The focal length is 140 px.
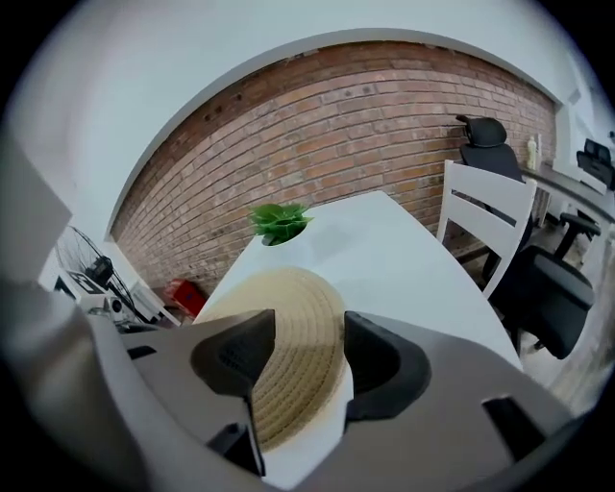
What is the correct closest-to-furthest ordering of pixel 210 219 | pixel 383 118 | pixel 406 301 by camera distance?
pixel 406 301
pixel 383 118
pixel 210 219

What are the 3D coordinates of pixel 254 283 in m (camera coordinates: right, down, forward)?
(-0.055, 0.042, 0.137)

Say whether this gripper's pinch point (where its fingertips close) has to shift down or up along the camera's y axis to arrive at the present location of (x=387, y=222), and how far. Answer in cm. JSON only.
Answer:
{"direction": "up", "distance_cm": 10.9}

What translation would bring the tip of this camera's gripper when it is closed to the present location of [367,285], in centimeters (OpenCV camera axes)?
(11.4, 2.8, 14.3)

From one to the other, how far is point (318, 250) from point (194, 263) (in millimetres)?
1222

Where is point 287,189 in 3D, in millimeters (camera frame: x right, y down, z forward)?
(-107, -260, 702)

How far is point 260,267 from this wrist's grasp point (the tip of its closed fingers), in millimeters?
344

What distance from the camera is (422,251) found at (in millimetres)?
261

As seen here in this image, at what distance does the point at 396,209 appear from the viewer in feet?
1.413

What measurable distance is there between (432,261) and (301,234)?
0.267 m

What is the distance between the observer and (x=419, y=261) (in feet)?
0.801

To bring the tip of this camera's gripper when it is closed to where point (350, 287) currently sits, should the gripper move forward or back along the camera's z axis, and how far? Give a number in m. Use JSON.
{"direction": "forward", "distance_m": 0.153}

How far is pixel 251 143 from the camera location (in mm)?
594

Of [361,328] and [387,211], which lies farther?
[387,211]

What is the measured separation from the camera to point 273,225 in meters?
0.276

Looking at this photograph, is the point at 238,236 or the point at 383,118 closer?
the point at 383,118

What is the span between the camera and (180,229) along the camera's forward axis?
0.884m

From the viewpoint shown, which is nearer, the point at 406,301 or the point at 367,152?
the point at 406,301

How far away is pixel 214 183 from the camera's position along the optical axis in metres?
0.700

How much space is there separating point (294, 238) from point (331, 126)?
578 mm

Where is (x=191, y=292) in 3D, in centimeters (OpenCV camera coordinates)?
(-111.4, 48.4, 111.8)

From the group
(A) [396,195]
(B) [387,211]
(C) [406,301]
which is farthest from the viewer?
(A) [396,195]

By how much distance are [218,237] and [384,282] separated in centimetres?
99.8

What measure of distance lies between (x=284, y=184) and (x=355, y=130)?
0.414 meters

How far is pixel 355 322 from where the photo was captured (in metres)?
0.077

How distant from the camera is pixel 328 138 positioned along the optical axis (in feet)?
1.865

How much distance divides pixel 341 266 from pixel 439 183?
78.9 cm
